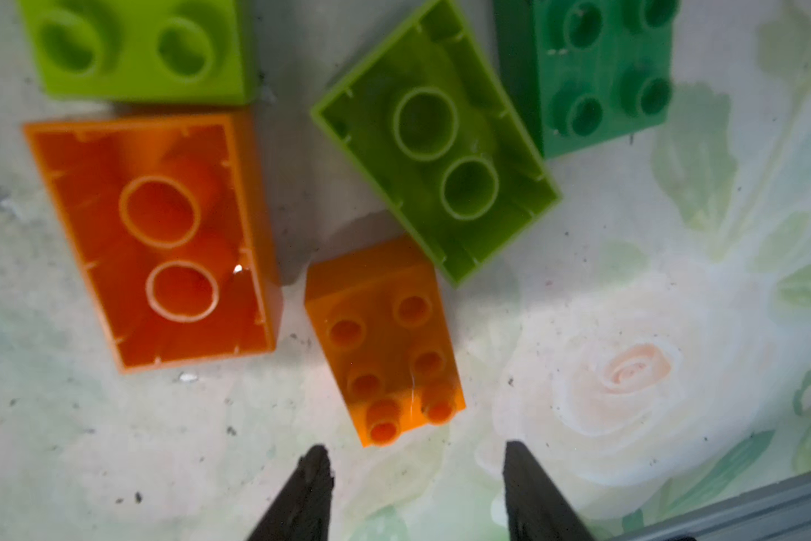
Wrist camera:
Question: From the camera's view, which of right or left makes the statement 'the upturned orange brick at pixel (159, 240) lies to the ___ of the upturned lime brick at pixel (434, 137)' true?
Answer: Left.

Question: If this photo were mirrored left-to-right, would the tilted orange brick at pixel (384, 340) then appear to the right of the dark green brick at pixel (596, 14)?
Answer: Yes.

Question: In a copy of this image mirrored top-to-bottom, is the tilted orange brick at pixel (384, 340) to the right or left of the upturned orange brick at pixel (159, 240)?
Answer: Right.

Question: To stack the upturned lime brick at pixel (434, 137) on top of the dark green brick at pixel (596, 14), which way across the picture must the upturned lime brick at pixel (434, 137) be moved, left or right?
Answer: Right.

